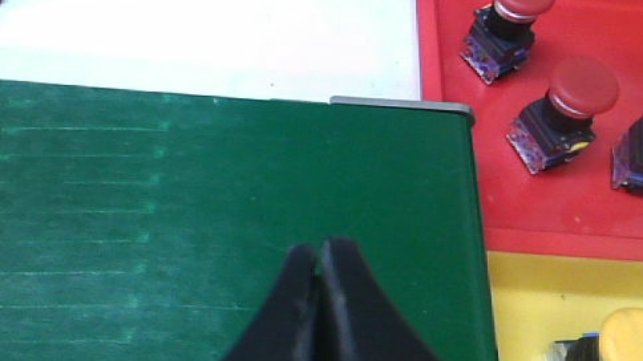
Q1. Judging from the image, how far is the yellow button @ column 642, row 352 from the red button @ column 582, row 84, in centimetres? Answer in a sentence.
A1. Measured in 3D, the distance from the yellow button @ column 642, row 352 to the red button @ column 582, row 84 is 14.1 cm.

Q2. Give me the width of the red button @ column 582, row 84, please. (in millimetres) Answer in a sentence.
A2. From the image, the width of the red button @ column 582, row 84 is estimated at 36 mm.

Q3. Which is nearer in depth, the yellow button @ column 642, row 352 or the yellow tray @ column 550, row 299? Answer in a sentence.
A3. Between the yellow tray @ column 550, row 299 and the yellow button @ column 642, row 352, the nearer to the camera turns out to be the yellow button.

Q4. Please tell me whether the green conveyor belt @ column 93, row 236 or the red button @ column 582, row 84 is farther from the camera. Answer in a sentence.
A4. When the green conveyor belt @ column 93, row 236 and the red button @ column 582, row 84 are compared by camera distance, the farther is the red button.

